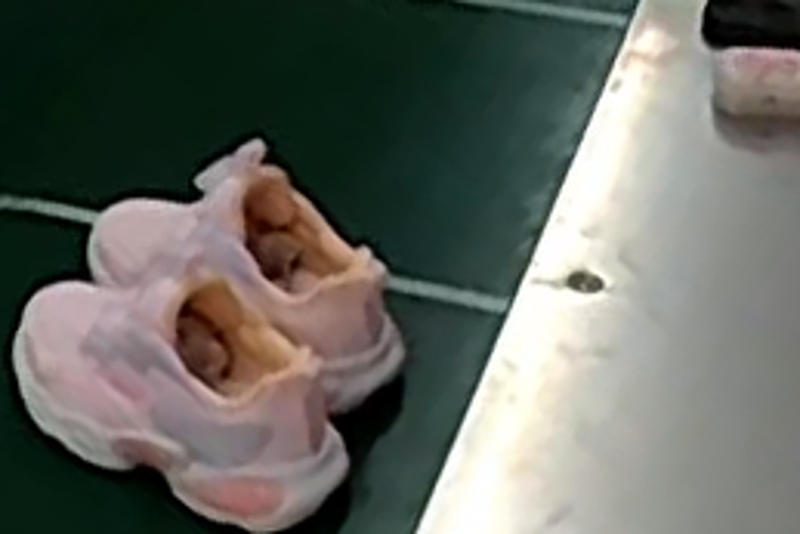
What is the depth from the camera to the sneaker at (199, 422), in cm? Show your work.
Opposite edges: (21, 311), (349, 468)
True span across the view ~ 18.2 cm
Apparent span = sqrt((349 - 21)**2 + (468 - 311)**2) = 364 px
Focal length ~ 1860 px
Distance from the camera = focal length * true span / apparent span = 1860 * 18.2 / 364 = 93.0 cm
